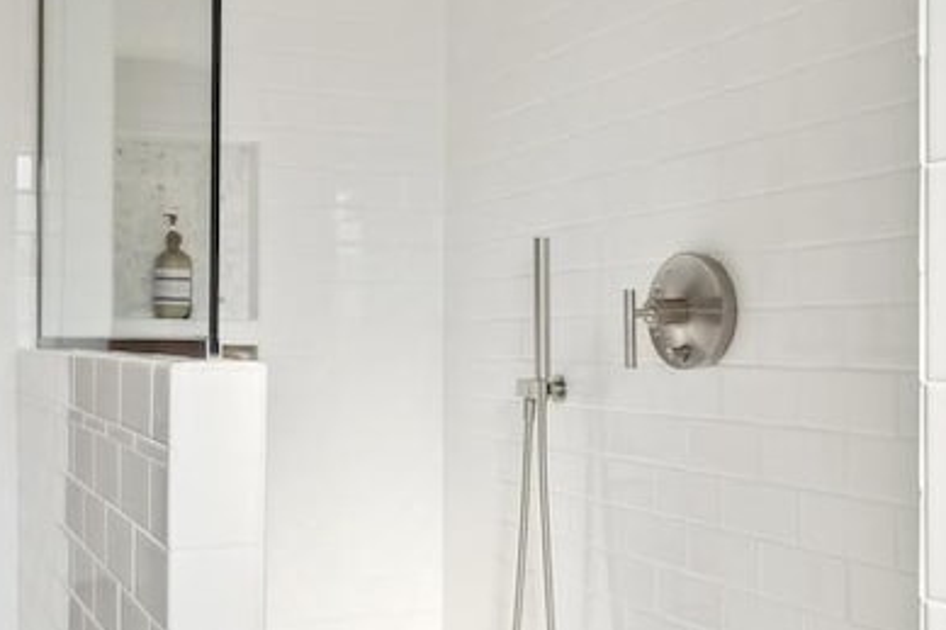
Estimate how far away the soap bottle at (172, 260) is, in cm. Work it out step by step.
Opposite edges: (172, 211), (172, 321)
Real size ≈ 11.3 cm
Apparent size = 321 − 211 = 110 px
Focal length ≈ 1260 px
Depth = focal length × real size / apparent size = 1260 × 11.3 / 110 = 129.4 cm
